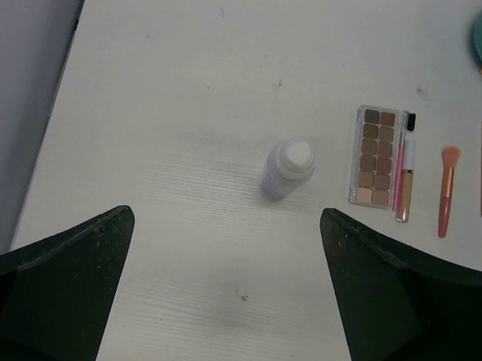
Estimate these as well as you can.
> With the photo rotated by two full turns, is the white bottle @ (x=289, y=167) to the left or right of the eyeshadow palette?
left
> If arms enter from the left and right edges of the photo and the nearer arm always does the grasp, should the left arm take the eyeshadow palette?
no
> To make 'the white bottle @ (x=289, y=167) is ___ the camera than the eyeshadow palette' false, which would you put in the blank, closer to or farther from?
farther from
> Which direction in the picture, left or right, would the white bottle @ (x=289, y=167) travel if it were pushed directly away from the gripper?
right
